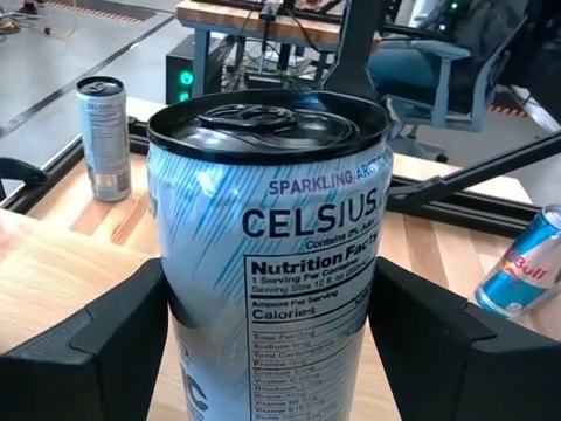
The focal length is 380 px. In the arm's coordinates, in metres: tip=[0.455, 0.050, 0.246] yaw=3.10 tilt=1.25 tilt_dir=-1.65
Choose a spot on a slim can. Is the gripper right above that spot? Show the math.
Slim can: pixel (553, 252)
Spot straight below the gripper: (261, 279)
Gap right in the picture: about 0.328 m
Gap up in the picture: about 0.193 m
Picture right, in the arm's axes = (cos(yaw), sin(yaw)) = (cos(3.10), sin(3.10)) = (-0.999, 0.042)
Picture up, in the arm's axes = (-sin(yaw), cos(yaw)) = (-0.042, -0.999)
Move = gap right * picture right + gap up * picture up = 0.328 * (-0.999, 0.042) + 0.193 * (-0.042, -0.999) = (-0.336, -0.179) m
Goal = tip + move = (0.455, 0.050) + (-0.336, -0.179) = (0.119, -0.129) m
Length of the move = sqrt((-0.336)^2 + (-0.179)^2) = 0.381 m
Lined up (within 0.02 m)? 0.381 >= 0.02, so no
